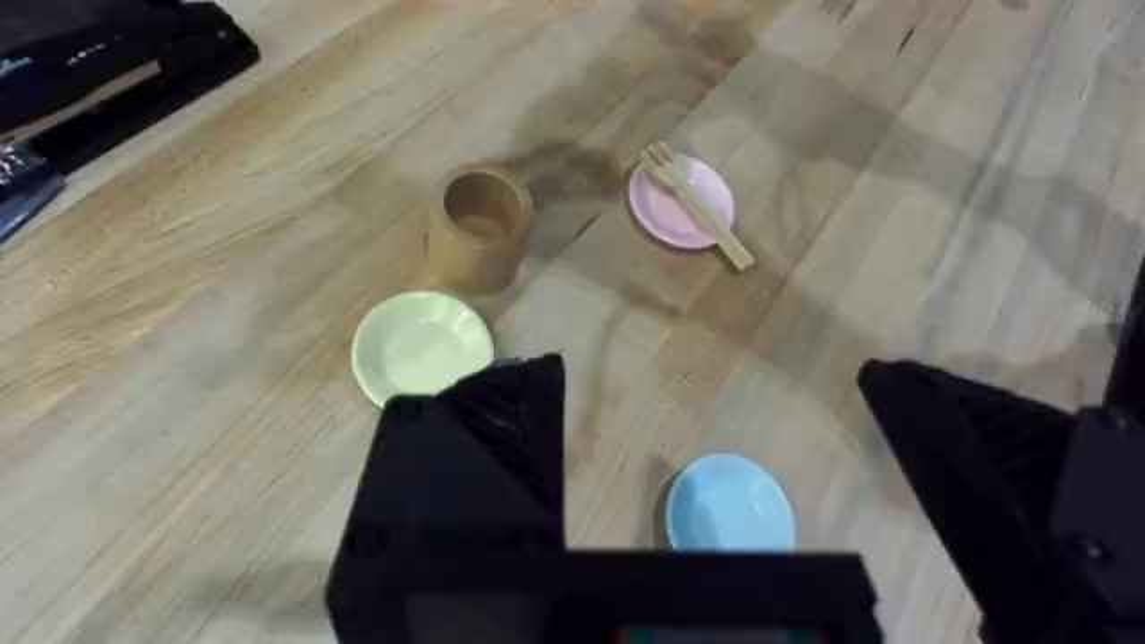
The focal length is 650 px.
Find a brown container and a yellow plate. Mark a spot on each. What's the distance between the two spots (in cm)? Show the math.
Brown container: pixel (483, 211), depth: about 40.4 cm
Yellow plate: pixel (423, 340), depth: about 38.5 cm
Gap across the image: about 8.6 cm
Depth gap = 40.4 - 38.5 = 1.9 cm
Total distance = sqrt(gap across the image^2 + depth gap^2) = sqrt(8.6^2 + 1.9^2) = 8.8 cm
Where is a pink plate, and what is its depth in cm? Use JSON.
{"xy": [662, 215], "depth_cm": 46.2}
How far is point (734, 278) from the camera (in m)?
0.460
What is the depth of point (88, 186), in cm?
38.2
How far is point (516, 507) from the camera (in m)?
0.144
